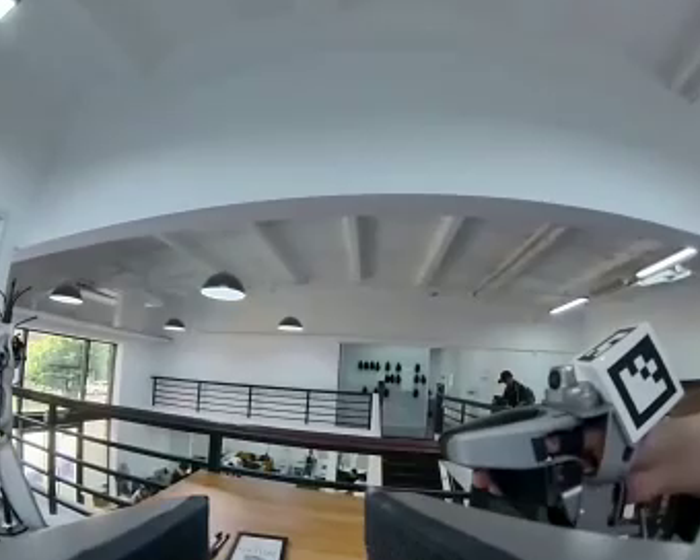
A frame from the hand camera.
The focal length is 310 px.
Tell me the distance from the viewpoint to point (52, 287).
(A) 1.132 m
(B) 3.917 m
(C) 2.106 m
B
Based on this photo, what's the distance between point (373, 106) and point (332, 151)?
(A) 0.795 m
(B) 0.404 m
B
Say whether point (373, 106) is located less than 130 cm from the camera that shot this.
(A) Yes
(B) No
B
